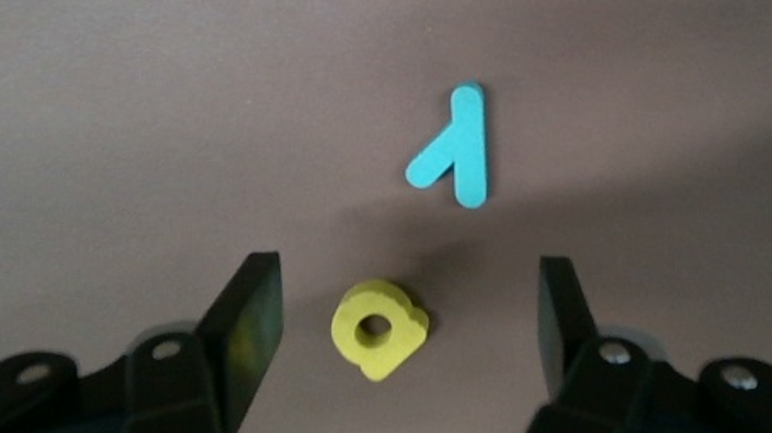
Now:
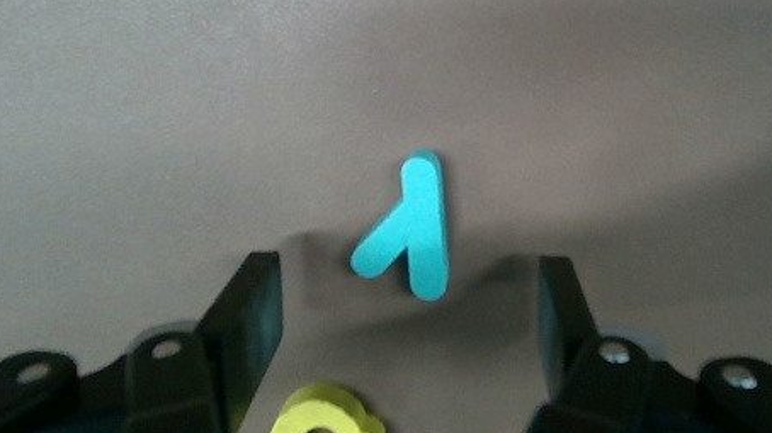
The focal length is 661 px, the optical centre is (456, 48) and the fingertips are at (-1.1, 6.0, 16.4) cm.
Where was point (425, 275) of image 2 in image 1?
[469, 187]
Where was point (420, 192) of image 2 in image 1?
[466, 115]
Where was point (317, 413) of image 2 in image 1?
[373, 302]
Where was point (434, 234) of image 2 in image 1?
[477, 151]
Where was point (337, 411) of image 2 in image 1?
[390, 301]
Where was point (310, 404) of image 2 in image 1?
[367, 295]
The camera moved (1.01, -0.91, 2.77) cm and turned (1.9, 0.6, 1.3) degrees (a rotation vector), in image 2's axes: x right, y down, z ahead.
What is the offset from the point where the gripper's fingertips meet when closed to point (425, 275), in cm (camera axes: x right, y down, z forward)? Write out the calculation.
Same point in image 1: (469, 187)
Lens distortion: small
Corrected for the turn = (469, 187) rotated by (-1.9, -0.6, -1.3) degrees = (466, 210)
Shift in y = 210 - 275 = -65 px
Pixels from centre = 210 - 48 = 162 px
Depth = (focal length × move down - pixels from centre × move ahead) / shift = (661 × (-0.91) - 162 × 2.77) / (-65) = (-601.51 - 448.74) / (-65) = -1050.25 / (-65) = 16.2 cm
Right of the camera = (x - centre x) × depth / focal length = (425 - 456) × 16.2 / 661 = -0.8 cm
Down from the camera = (y - centre y) × depth / focal length = (275 - 48) × 16.2 / 661 = 5.6 cm
Offset = (right, down, depth) - fingertips = (-0.8, 5.6, 16.2) - (-1.1, 6.0, 16.4) = (0.3, -0.4, -0.2) cm
Is that point where the fingertips would close? yes
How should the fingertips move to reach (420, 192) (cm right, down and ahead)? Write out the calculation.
Same point in image 1: (466, 115)
Lens distortion: small
Corrected for the turn = (466, 115) rotated by (-1.9, -0.6, -1.3) degrees = (461, 137)
Shift in y = 137 - 192 = -55 px
Pixels from centre = 137 - 48 = 89 px
Depth = (focal length × move down - pixels from centre × move ahead) / shift = (661 × (-0.91) - 89 × 2.77) / (-55) = (-601.51 - 246.53) / (-55) = -848.04 / (-55) = 15.4 cm
Right of the camera = (x - centre x) × depth / focal length = (420 - 456) × 15.4 / 661 = -0.8 cm
Down from the camera = (y - centre y) × depth / focal length = (192 - 48) × 15.4 / 661 = 3.4 cm
Offset = (right, down, depth) - fingertips = (-0.8, 3.4, 15.4) - (-1.1, 6.0, 16.4) = (0.3, -2.6, -1.0) cm
Is that point where the fingertips would close? no
